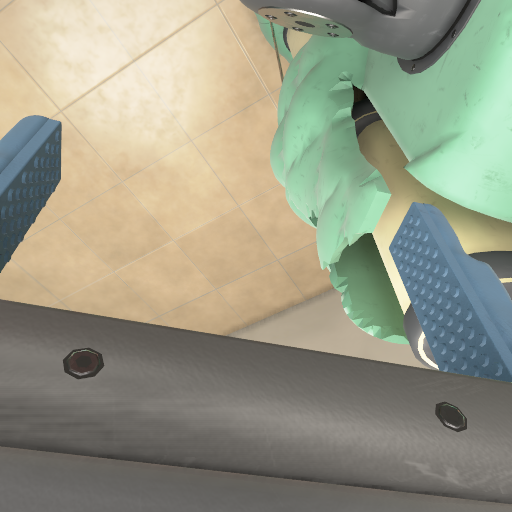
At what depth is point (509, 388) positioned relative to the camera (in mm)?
74

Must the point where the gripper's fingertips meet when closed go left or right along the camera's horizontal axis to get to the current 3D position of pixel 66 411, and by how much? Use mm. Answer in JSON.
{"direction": "left", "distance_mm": 16}

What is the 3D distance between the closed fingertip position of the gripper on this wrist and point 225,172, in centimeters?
154.3

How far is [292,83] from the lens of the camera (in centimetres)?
63.9

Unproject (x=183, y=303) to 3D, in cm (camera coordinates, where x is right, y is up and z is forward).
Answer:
(-31.4, -20.6, 204.3)

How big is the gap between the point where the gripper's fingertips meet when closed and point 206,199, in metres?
1.600

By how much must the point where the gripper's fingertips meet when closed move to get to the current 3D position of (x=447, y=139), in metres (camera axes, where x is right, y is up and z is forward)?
(0.136, 0.059, 0.172)

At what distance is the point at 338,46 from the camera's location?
0.537m

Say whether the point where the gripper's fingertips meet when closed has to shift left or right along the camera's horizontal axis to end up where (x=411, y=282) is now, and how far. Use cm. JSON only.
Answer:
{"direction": "right", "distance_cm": 5.3}

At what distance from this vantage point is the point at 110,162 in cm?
163.0

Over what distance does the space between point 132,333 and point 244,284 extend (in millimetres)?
1926

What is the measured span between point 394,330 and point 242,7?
47.26 inches

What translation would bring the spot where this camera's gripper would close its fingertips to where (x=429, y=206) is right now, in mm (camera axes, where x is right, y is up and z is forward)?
(61, -5, 1)

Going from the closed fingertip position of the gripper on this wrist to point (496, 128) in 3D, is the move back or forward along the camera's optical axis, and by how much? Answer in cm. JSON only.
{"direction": "forward", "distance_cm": 14.7}

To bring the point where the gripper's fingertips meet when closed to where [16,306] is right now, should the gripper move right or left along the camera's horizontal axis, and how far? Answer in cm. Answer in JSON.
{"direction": "left", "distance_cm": 2.7}

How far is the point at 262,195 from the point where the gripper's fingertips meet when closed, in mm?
1589

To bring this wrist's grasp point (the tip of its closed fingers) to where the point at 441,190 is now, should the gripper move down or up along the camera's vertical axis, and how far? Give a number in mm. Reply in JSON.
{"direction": "up", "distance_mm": 25}

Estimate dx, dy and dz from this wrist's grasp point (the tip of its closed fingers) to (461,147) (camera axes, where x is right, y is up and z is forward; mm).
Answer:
(141, 51, 161)

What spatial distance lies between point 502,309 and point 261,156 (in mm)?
1559

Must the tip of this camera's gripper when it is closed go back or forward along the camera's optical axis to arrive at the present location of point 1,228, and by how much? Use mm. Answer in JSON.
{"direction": "back", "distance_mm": 47}
